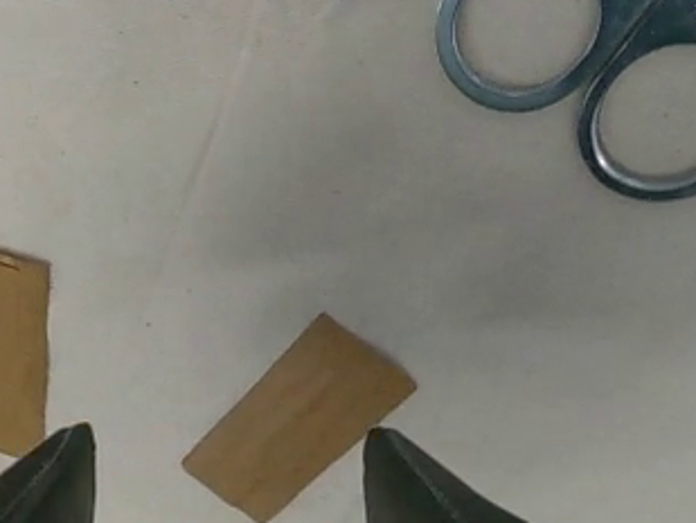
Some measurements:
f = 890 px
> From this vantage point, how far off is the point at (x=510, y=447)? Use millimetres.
I'd estimate 182 millimetres.
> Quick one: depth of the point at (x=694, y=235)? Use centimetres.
About 15.6 centimetres.
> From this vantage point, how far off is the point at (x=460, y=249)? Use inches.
Approximately 6.5 inches.
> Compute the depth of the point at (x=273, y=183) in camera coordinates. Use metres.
0.166 metres, roughly.
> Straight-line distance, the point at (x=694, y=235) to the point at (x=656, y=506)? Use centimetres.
Around 5.9 centimetres, point to point.
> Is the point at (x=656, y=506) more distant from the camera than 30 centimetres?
no
